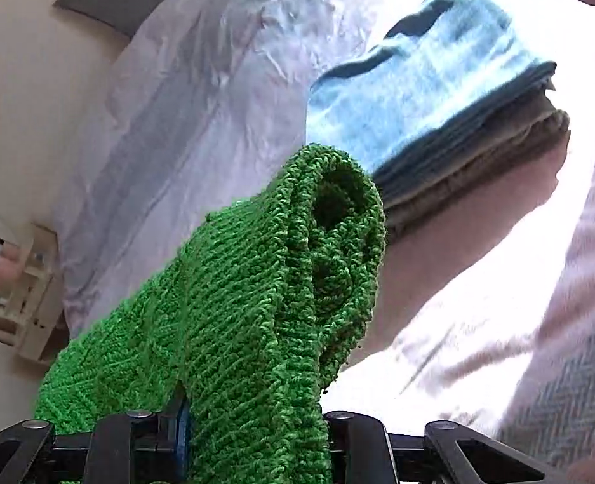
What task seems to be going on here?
Folding or stacking clothes

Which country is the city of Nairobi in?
Nairobi is in Kenya.

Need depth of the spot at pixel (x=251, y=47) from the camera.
1.12 m

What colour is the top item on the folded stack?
The top item on the stack is light blue.

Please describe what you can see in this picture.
A gripper holds a chunky green knitted item above a bed-like surface with rumpled pale fabric, where a stack of folded clothes sits in the sunlight.

